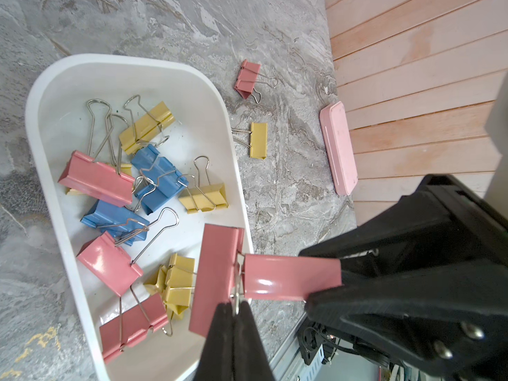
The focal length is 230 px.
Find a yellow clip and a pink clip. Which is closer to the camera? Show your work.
Yellow clip: pixel (145, 129), depth ≈ 20.8 cm
Pink clip: pixel (89, 177), depth ≈ 18.0 cm
Comparison: 18.0 < 20.8
Closer: pink clip
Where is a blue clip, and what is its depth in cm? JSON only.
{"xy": [105, 214], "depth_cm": 19.3}
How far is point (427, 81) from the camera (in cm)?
51.9
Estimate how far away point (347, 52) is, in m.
0.609
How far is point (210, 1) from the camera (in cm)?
31.4
